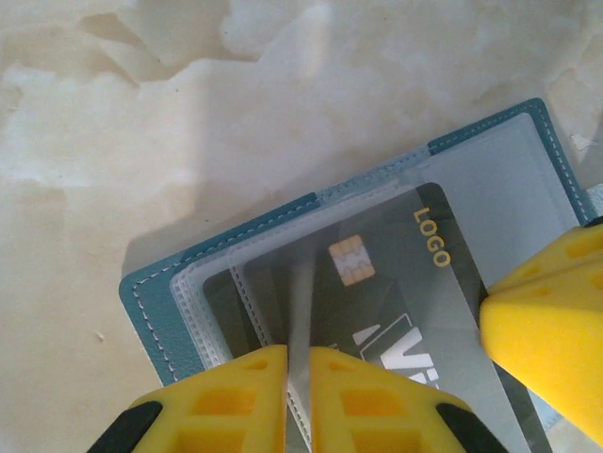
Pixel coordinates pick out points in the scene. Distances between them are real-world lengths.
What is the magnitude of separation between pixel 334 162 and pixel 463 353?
6.5 cm

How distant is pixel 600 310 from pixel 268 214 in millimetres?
76

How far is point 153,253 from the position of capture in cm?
9.7

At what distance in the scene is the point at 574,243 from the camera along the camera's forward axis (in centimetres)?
9.2

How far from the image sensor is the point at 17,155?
8.9 centimetres

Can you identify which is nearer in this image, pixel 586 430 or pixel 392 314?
pixel 586 430

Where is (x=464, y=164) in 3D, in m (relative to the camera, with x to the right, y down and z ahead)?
(0.056, -0.022, 0.123)

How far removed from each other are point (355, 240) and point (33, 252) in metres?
0.079

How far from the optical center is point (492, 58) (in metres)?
0.138

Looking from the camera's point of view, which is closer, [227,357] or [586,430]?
[586,430]

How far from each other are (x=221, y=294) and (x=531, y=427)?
0.092 m

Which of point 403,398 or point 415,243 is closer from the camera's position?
point 403,398

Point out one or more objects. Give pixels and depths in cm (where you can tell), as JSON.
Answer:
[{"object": "clear sleeve", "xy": [300, 302]}, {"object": "table", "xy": [113, 142], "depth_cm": 9.6}]

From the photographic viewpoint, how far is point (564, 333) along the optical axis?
69mm

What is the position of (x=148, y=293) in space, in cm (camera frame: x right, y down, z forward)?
(-3.7, 1.6, 9.4)

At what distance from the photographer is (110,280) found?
3.67 inches

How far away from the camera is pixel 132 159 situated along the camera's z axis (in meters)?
0.097

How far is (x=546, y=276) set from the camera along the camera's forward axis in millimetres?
83
